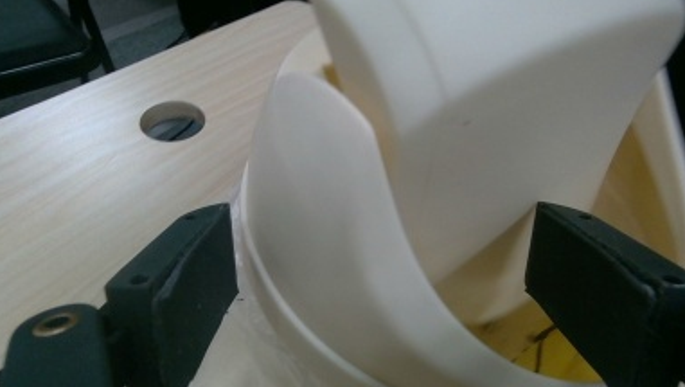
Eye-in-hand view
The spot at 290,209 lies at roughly 3.2 inches from the camera.
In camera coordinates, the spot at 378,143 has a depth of 2.9 inches.
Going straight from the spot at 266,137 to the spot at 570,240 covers 2.7 inches.
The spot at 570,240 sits 3.2 inches from the camera.
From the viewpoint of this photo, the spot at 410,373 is 3.0 inches away.
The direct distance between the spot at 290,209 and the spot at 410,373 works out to 1.6 inches.
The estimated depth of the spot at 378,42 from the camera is 2.8 inches.
